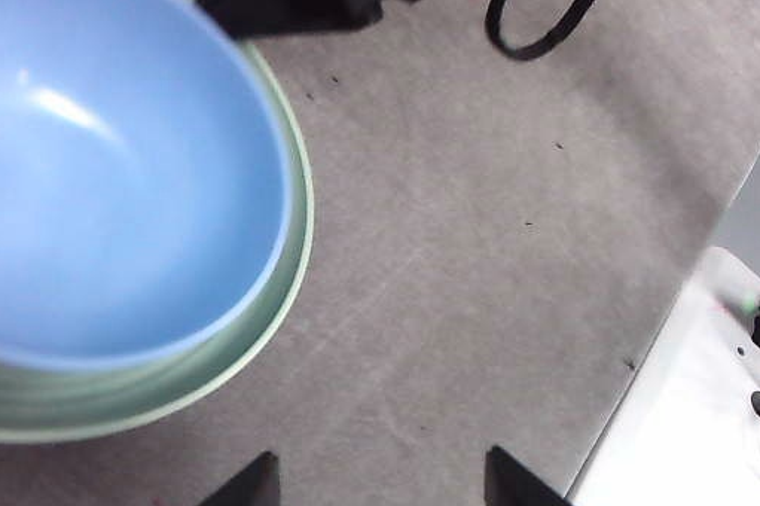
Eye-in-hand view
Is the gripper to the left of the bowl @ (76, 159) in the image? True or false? False.
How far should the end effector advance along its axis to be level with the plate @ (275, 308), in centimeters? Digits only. 16.0
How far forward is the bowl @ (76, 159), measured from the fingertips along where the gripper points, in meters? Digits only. 0.160
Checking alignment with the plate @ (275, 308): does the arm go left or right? left
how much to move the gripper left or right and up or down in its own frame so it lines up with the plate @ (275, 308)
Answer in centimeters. 4.7 left and 2.9 down
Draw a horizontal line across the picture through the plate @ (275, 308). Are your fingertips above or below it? Below.
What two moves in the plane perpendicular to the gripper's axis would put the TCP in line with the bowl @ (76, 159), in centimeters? 12.0 left and 3.3 up
